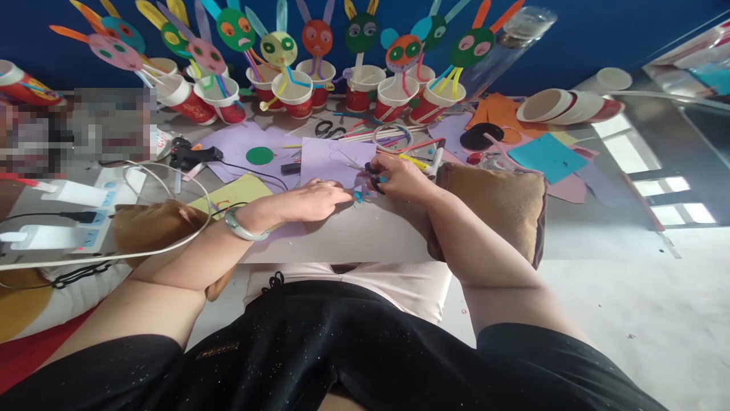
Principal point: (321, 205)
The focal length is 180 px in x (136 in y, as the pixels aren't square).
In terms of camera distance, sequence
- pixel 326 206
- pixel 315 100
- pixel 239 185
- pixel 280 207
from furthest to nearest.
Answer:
pixel 315 100
pixel 239 185
pixel 326 206
pixel 280 207

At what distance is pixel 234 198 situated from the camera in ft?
1.11

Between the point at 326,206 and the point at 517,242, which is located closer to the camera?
the point at 326,206

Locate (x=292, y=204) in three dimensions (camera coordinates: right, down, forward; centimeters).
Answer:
(-3.6, -0.1, 22.6)

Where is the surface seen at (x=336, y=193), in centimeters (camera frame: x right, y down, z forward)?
(2.2, -2.2, 26.1)

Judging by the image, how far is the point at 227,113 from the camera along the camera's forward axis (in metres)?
0.35

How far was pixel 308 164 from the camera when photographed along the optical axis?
344 millimetres

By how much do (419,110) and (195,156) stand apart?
47.1 cm

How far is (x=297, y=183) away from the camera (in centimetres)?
34.6

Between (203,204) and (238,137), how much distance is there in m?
0.20

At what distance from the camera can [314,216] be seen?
24.0 centimetres

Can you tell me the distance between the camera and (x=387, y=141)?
15.38 inches

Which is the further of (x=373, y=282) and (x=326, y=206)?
(x=373, y=282)

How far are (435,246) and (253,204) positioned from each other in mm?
305

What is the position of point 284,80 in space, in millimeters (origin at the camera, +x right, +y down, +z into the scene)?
(-64, -288, 317)

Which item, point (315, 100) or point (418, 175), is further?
point (315, 100)

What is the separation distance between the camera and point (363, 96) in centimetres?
35.8

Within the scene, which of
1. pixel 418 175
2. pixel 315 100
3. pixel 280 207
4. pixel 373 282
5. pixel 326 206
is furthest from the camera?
pixel 373 282

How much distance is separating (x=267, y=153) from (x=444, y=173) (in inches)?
13.80

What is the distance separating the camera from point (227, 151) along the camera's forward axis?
0.37 m

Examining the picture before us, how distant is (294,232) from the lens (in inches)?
12.37

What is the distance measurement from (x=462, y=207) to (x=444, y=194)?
35 mm

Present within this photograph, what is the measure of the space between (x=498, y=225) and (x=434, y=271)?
10.06 inches
